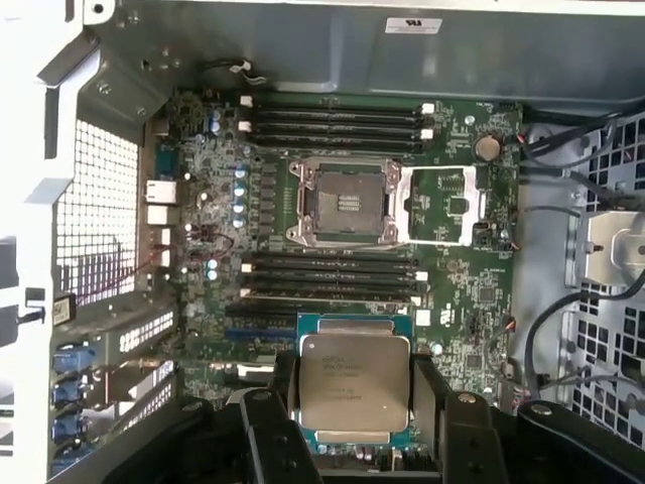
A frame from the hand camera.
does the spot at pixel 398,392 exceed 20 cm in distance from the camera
no
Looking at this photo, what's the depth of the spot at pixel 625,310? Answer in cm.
29.1
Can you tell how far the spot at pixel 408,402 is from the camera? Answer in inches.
6.1
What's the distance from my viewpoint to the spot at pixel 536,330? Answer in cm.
34.7
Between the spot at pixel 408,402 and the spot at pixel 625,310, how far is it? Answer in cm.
23.4
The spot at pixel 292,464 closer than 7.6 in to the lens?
yes
